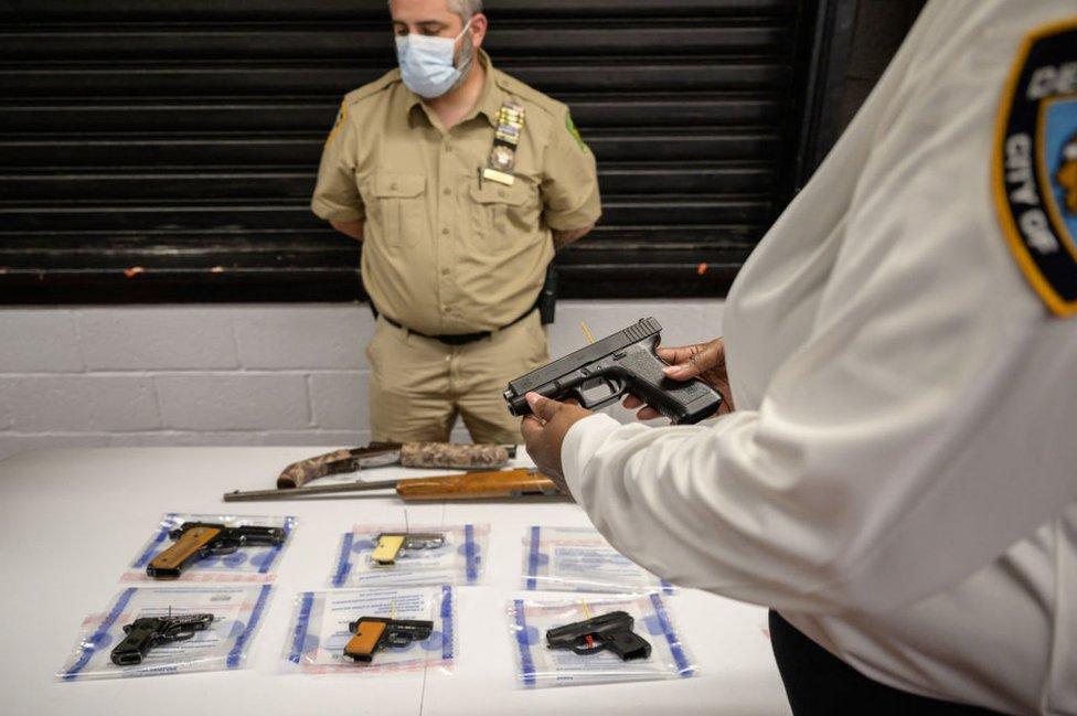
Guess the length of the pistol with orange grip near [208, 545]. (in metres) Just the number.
0.19

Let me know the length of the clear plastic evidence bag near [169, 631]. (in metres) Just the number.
0.26

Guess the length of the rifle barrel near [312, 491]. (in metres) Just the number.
0.26

